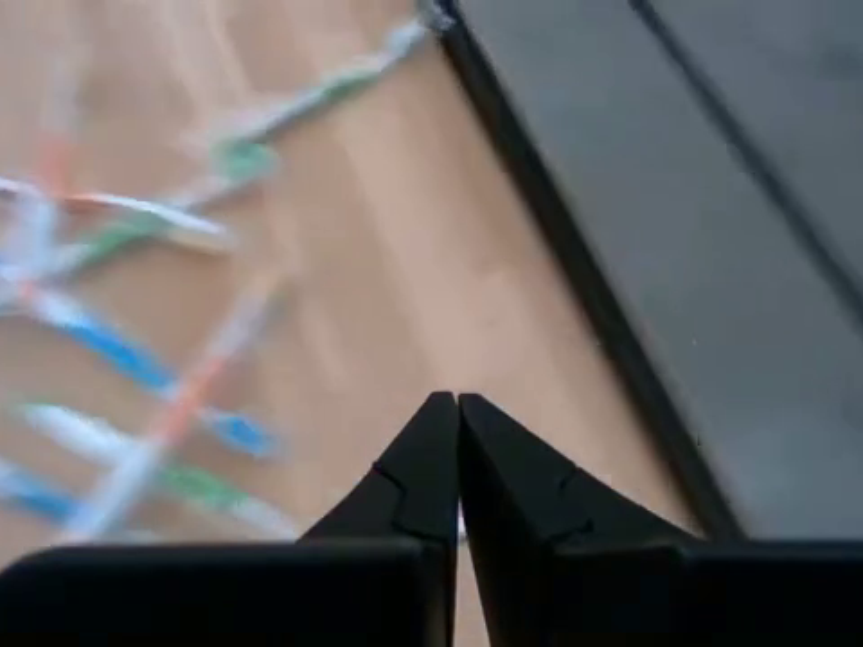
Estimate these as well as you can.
You point straight at the toothbrush at (80, 432) after moving 17.2cm to the left and 9.7cm down.
The forward offset of the toothbrush at (80, 432) from the gripper's fingertips along the approach axis is 15.1cm.
